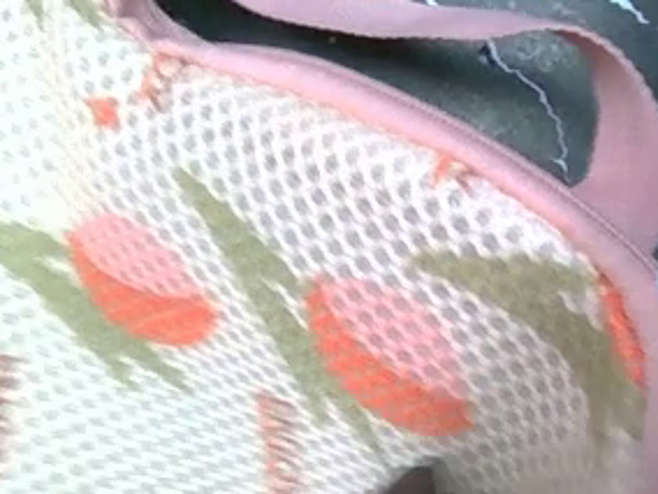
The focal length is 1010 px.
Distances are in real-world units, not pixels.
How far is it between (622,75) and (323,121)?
0.075m

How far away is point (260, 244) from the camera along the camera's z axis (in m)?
0.149

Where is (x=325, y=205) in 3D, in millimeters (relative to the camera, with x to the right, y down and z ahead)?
(0, -5, 140)

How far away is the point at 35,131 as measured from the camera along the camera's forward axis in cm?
17.2

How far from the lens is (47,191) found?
172 mm

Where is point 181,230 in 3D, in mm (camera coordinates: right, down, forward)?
(-21, -2, 158)

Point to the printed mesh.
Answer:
(49, 270)

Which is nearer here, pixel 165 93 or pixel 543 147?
pixel 165 93

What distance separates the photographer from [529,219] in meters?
0.122

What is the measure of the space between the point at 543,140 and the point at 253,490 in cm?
9.3

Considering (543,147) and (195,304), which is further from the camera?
(543,147)

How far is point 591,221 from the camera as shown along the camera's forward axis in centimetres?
12.0

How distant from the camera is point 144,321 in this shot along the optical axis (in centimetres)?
16.9

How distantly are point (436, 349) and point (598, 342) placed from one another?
2.6 cm

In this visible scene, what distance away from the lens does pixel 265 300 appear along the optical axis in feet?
0.498

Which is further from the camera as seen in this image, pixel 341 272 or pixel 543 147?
pixel 543 147

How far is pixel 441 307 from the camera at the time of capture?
132 mm

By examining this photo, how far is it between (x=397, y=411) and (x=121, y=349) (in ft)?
0.171
